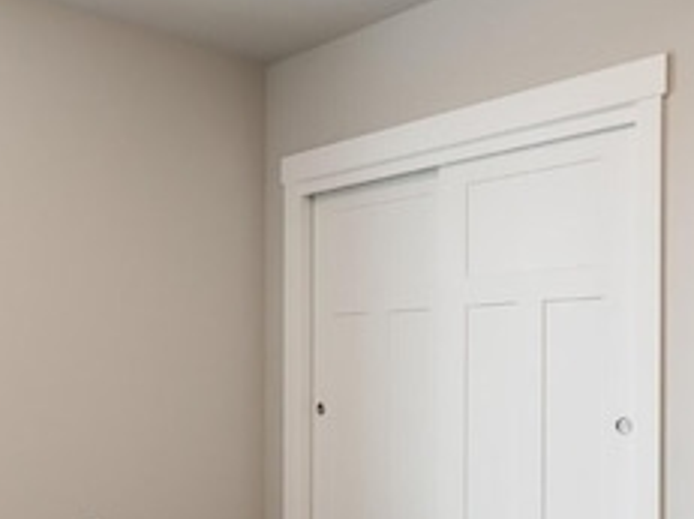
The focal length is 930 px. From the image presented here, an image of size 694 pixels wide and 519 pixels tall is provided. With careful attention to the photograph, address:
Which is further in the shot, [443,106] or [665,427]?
[443,106]

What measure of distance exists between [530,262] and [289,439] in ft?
5.12

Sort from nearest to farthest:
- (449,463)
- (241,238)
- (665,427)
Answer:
(665,427) < (449,463) < (241,238)

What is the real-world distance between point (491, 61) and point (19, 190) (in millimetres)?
1985

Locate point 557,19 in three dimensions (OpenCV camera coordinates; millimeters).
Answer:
(768, -869, 3648)

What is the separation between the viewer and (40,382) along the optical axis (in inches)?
151

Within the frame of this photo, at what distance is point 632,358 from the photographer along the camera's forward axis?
332cm

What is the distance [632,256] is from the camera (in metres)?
3.36

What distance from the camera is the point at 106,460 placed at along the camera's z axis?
13.2ft

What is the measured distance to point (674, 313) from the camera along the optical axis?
321 cm

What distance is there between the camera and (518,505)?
367 cm

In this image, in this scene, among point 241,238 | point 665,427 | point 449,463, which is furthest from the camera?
point 241,238

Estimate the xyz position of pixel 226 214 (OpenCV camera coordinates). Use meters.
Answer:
(-0.61, -0.21, 4.65)

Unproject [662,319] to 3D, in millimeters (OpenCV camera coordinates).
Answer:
(1063, 218, 3230)

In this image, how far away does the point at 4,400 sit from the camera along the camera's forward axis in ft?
12.1

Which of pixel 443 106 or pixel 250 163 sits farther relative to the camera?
pixel 250 163

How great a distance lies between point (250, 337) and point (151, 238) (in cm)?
75

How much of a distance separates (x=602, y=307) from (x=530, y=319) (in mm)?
310

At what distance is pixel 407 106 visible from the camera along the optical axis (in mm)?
4161

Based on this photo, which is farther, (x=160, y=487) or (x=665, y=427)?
(x=160, y=487)

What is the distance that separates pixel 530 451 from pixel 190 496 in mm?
1662

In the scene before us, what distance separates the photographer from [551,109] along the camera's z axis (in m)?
3.61

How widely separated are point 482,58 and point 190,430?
2119mm
